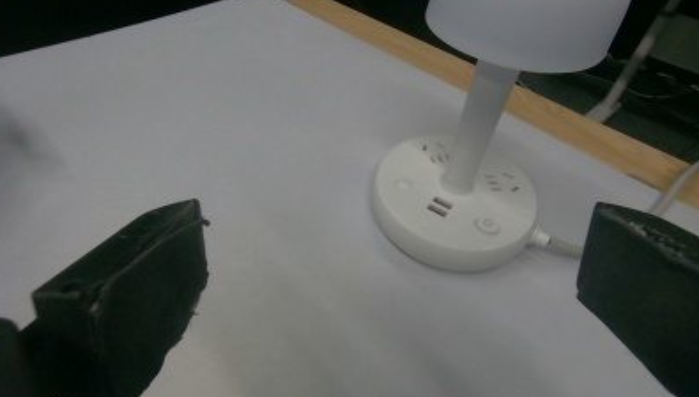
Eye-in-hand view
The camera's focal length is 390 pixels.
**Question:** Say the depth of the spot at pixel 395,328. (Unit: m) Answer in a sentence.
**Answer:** Judging by eye, the spot at pixel 395,328 is 0.232m from the camera.

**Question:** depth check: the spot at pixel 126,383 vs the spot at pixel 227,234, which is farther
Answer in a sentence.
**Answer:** Measured from the camera, the farther of the spot at pixel 126,383 and the spot at pixel 227,234 is the spot at pixel 227,234.

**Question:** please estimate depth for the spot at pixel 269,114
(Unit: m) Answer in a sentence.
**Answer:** The spot at pixel 269,114 lies at roughly 0.367m from the camera.

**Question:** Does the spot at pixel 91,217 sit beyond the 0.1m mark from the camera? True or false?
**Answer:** true

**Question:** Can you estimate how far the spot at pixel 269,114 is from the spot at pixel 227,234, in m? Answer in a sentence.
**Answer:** A straight line from the spot at pixel 227,234 to the spot at pixel 269,114 would be 0.144m long.

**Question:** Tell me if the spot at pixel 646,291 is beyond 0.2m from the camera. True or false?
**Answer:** false

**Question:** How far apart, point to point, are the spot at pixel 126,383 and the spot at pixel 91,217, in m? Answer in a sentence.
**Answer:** The direct distance between the spot at pixel 126,383 and the spot at pixel 91,217 works out to 0.259m.

